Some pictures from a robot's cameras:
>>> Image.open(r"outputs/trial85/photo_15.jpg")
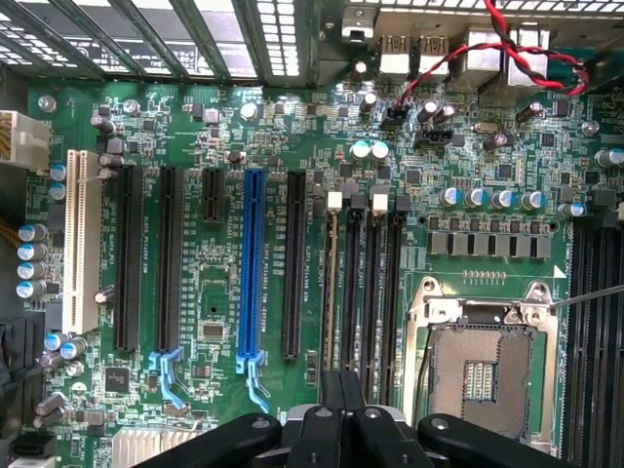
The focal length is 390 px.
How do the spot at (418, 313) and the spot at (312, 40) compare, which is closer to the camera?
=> spot at (312, 40)
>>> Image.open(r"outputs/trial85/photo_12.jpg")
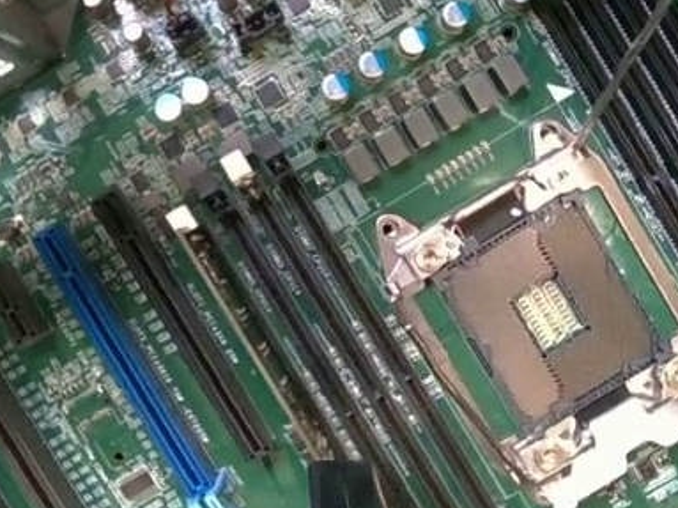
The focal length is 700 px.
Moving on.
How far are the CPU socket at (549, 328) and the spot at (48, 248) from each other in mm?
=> 153
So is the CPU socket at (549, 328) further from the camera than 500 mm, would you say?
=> no
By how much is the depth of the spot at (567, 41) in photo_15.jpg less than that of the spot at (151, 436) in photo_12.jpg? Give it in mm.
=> 42
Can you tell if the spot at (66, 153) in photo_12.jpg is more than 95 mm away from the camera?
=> yes
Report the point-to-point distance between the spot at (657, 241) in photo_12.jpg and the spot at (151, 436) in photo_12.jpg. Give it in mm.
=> 167
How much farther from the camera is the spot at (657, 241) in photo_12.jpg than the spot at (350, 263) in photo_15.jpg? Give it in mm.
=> 29
